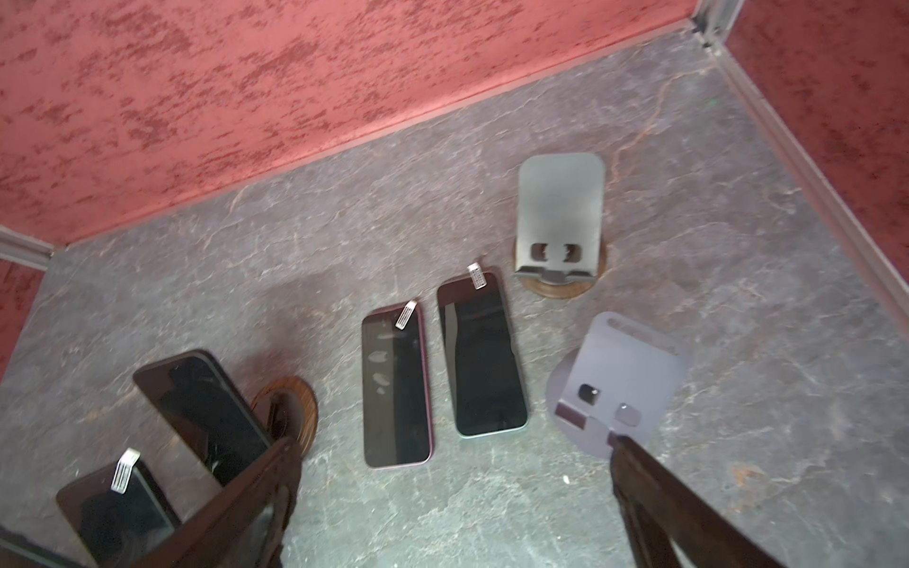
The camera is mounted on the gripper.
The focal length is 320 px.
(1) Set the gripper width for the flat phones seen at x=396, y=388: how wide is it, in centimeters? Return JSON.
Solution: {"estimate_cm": 7.1}
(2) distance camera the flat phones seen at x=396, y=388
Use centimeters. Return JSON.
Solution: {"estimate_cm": 32.9}
